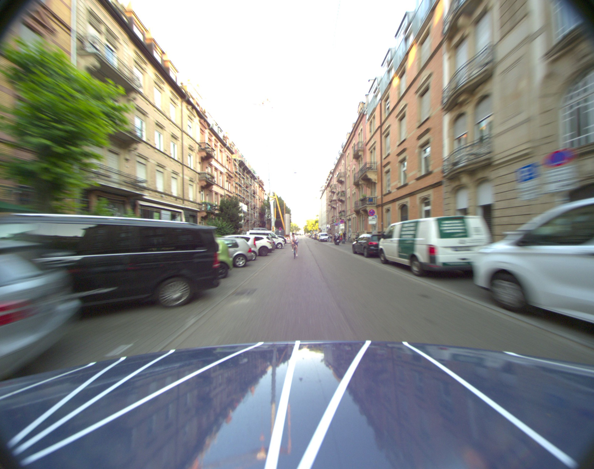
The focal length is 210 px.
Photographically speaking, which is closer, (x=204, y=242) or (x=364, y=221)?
(x=204, y=242)

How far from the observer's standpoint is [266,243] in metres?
15.6

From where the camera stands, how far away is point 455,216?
10.6 metres

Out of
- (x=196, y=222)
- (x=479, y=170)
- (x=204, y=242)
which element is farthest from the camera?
(x=196, y=222)

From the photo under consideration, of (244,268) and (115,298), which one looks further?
(244,268)

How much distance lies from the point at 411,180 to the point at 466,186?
215 inches

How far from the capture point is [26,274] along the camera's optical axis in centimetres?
245

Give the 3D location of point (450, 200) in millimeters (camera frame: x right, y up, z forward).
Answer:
(7823, 1836, 10691)

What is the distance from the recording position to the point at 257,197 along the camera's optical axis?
5752 centimetres

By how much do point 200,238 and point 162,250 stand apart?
2.58 ft

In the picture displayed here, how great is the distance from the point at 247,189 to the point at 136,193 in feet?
98.7

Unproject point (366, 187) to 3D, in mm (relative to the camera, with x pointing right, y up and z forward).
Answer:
(7525, 5500, 23135)

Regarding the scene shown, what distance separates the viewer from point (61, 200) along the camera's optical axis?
26.7ft

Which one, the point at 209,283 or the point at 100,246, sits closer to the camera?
the point at 100,246

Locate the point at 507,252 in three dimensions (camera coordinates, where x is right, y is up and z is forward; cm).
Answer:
(382, -29, 380)

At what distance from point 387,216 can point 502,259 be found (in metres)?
16.2

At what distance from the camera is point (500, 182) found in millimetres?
7971

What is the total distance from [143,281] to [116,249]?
76 cm

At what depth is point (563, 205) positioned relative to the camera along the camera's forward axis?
6331 mm

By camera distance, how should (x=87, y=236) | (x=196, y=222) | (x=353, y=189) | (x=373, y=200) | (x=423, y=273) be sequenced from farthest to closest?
(x=353, y=189), (x=196, y=222), (x=373, y=200), (x=423, y=273), (x=87, y=236)

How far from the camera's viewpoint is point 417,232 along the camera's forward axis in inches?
271

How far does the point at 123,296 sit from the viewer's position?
389 centimetres

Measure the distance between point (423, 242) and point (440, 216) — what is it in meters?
6.68
